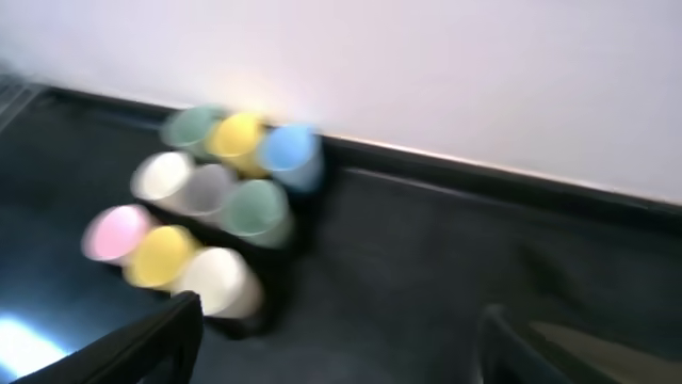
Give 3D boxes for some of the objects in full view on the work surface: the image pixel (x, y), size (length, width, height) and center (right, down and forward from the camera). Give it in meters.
- green cup: [258, 212]; [0.079, 0.073, 0.086]; [-0.093, 0.041, 0.453] m
- blue cup: [292, 153]; [0.081, 0.080, 0.084]; [-0.056, -0.036, 0.488] m

